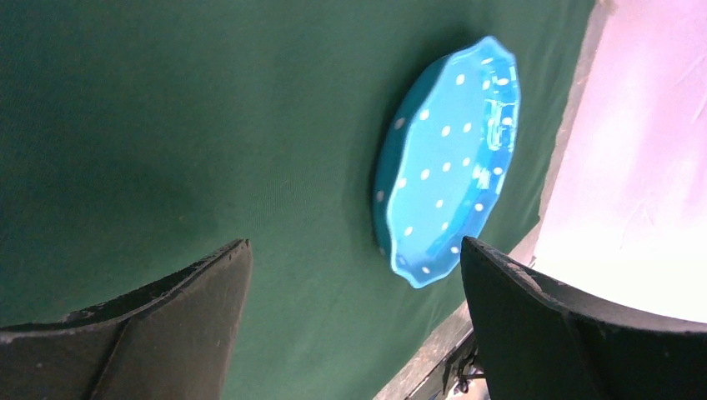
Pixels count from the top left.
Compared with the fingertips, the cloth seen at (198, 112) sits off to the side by 0.06 meters to the left.
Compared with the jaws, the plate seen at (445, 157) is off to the right.
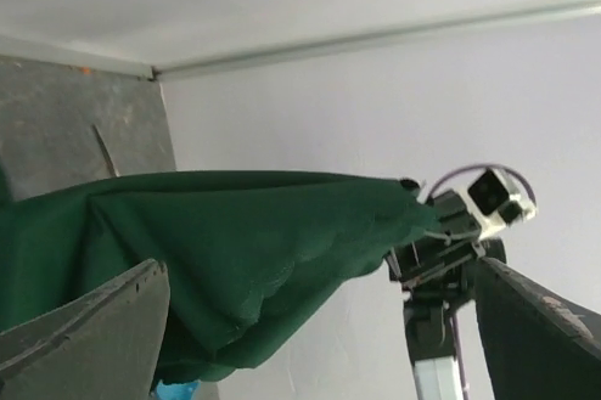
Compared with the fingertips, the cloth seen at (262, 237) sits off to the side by 0.05 meters to the left.
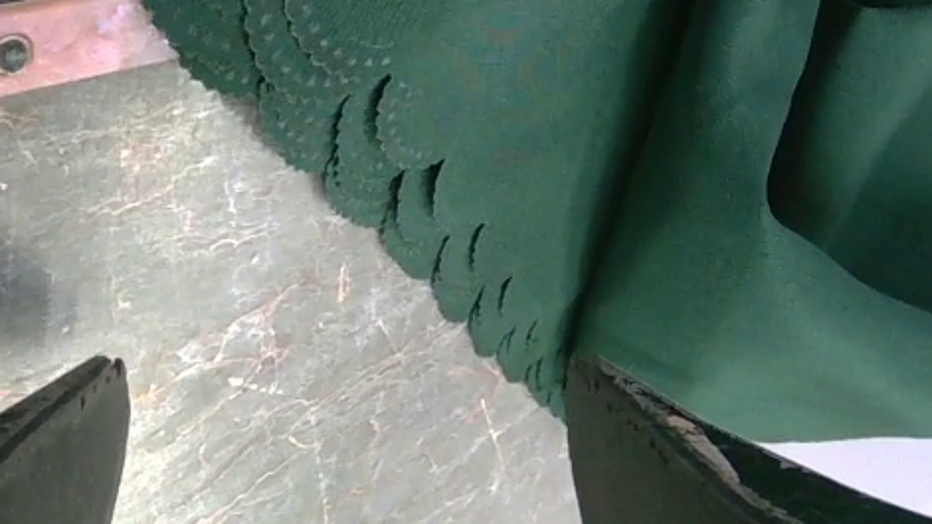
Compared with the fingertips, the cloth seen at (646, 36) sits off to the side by 0.07 meters to the right.
